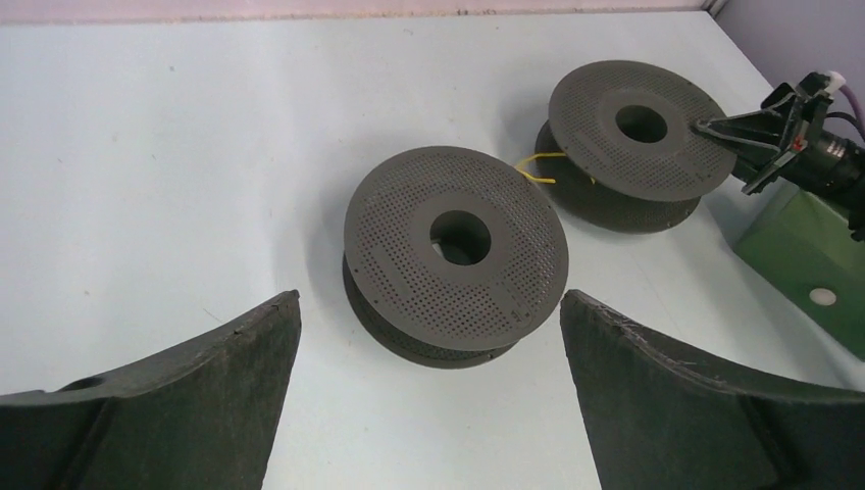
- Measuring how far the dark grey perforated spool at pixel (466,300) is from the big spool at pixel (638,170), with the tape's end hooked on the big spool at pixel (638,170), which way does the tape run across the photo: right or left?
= left
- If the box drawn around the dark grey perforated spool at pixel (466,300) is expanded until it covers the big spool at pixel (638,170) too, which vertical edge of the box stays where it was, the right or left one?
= left
